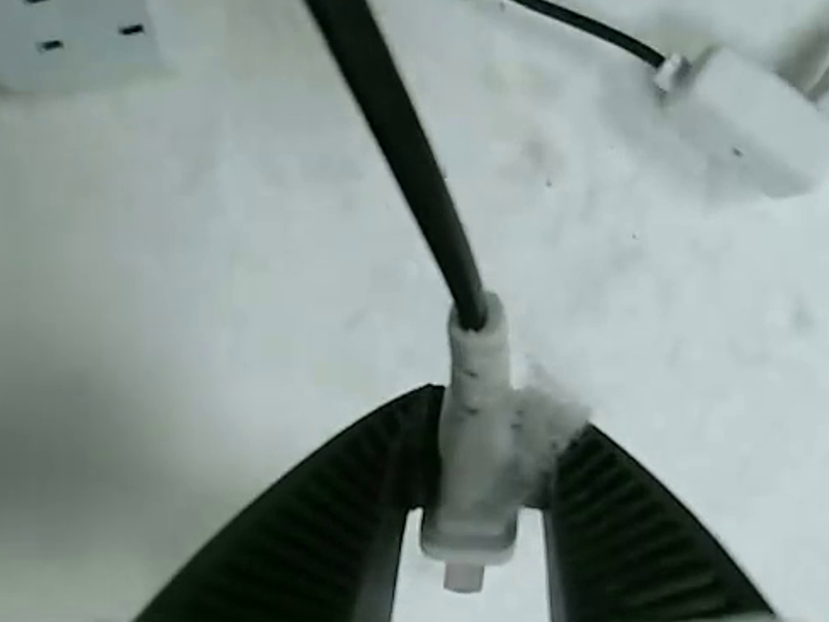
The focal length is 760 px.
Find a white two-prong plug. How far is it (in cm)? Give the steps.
Location: (473, 362)
Edge pixels: (438, 436), (562, 453)
Size in the image = √((562 - 438)² + (453 - 436)²) = 125 px
Real size ≈ 2.0 cm
Depth = focal length × real size / size in the image = 760 × 2.0 / 125 = 12.2 cm
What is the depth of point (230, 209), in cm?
22.9
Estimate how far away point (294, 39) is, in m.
0.222
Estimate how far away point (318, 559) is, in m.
0.093
